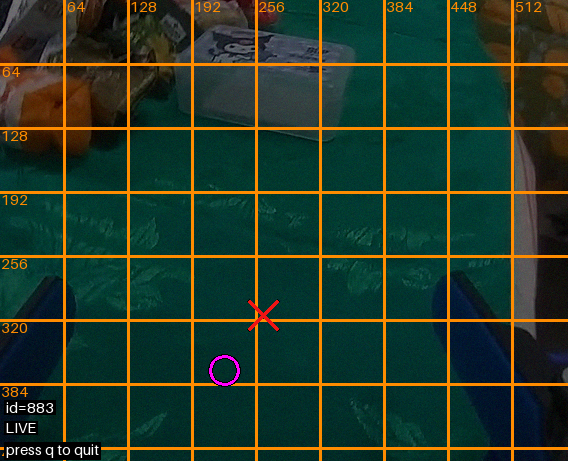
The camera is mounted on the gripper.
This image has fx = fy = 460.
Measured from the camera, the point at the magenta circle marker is 140 mm away.
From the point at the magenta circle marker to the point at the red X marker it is 24 mm.
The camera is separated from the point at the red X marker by 155 mm.
